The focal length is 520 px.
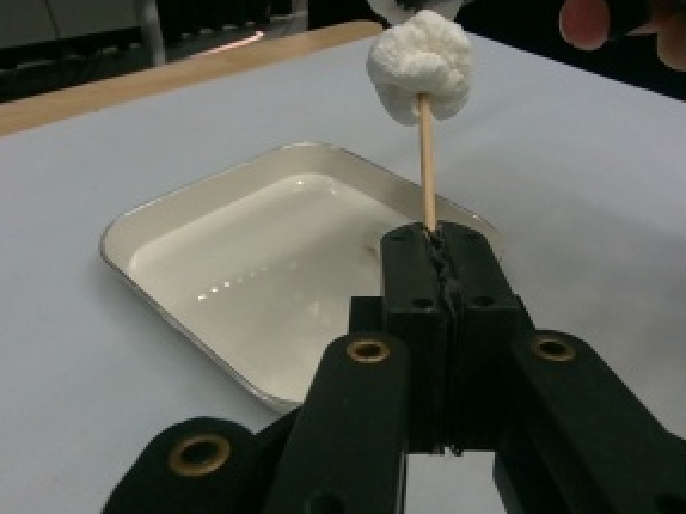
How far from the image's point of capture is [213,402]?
20.1cm

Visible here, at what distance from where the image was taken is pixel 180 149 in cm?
34.7

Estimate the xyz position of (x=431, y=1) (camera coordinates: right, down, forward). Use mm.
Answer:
(19, -56, 111)

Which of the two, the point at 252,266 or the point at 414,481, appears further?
the point at 252,266

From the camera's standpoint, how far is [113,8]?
5.245 feet

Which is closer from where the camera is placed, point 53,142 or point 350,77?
point 53,142

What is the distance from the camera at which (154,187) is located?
312 mm

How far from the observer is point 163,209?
271mm

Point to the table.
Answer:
(17,357)

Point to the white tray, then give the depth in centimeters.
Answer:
(158,223), 27.0 centimeters

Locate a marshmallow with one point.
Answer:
[421, 65]

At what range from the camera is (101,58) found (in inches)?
78.37

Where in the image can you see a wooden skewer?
[426,166]

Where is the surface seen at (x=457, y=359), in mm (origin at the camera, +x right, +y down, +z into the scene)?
(17, 15, 77)

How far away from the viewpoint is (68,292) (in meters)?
0.244

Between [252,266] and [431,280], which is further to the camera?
[252,266]

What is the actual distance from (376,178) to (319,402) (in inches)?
9.81

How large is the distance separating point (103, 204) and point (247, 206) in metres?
0.079

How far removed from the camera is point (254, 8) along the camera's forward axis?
2.343m

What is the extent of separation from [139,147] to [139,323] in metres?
0.160

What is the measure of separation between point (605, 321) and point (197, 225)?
0.213m
